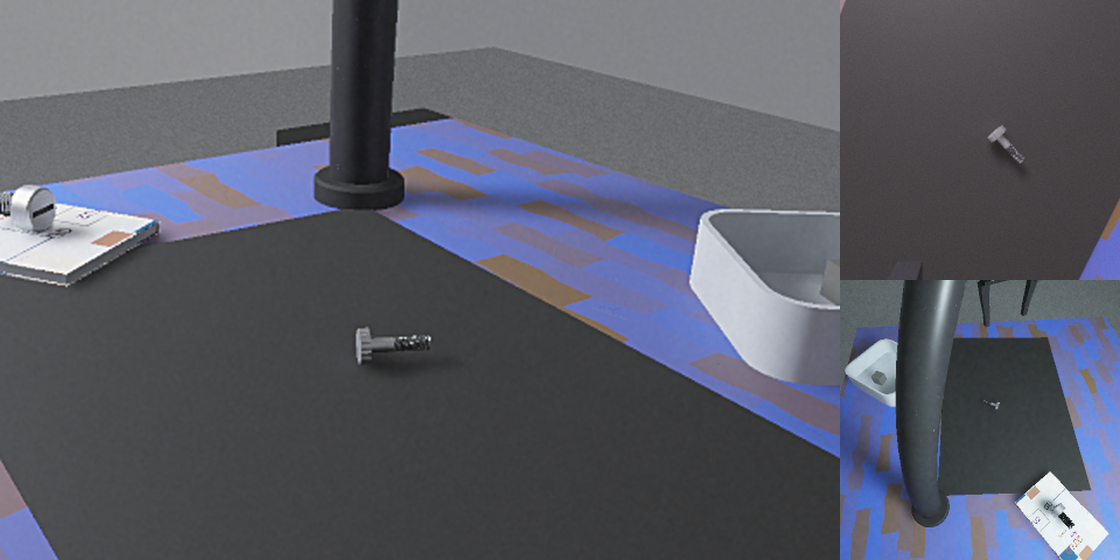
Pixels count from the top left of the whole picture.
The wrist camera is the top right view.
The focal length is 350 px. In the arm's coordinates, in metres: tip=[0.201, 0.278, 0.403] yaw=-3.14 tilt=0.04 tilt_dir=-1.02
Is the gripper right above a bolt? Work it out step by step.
Bolt: at (1005, 143)
Going straight down, the gripper lands at: (997, 146)
Gap right in the image: about 0.009 m
Gap up in the image: about 0.007 m
Image right, in the arm's axes = (cos(yaw), sin(yaw)) = (cos(-3.14), sin(-3.14)) = (-1.000, -0.002)
Image up, in the arm's axes = (-sin(yaw), cos(yaw)) = (0.002, -1.000)
Move = gap right * image right + gap up * image up = 0.009 * (-1.000, -0.002) + 0.007 * (0.002, -1.000) = (-0.009, -0.007) m
New position = tip + move = (0.201, 0.278) + (-0.009, -0.007) = (0.192, 0.271) m
Distance to move = sqrt((-0.009)^2 + (-0.007)^2) = 0.011 m
Lined up (within 0.02 m)? 0.011 < 0.02, so yes
